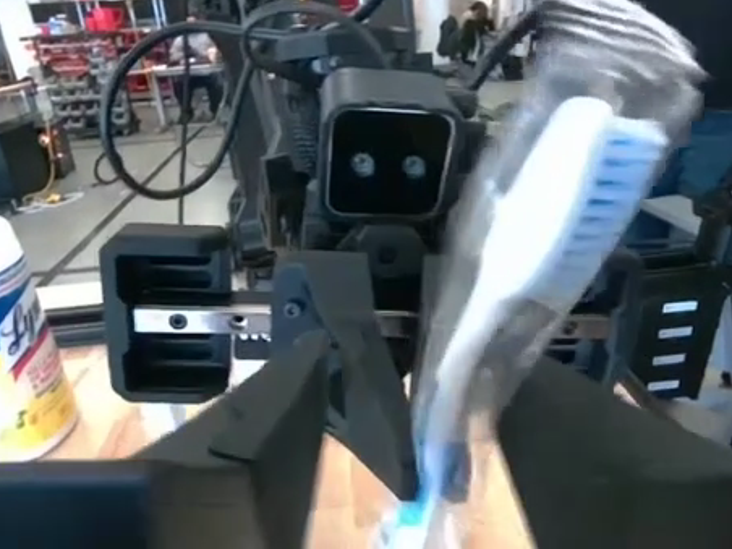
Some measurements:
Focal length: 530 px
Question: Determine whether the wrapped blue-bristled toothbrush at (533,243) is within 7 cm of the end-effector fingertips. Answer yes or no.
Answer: yes

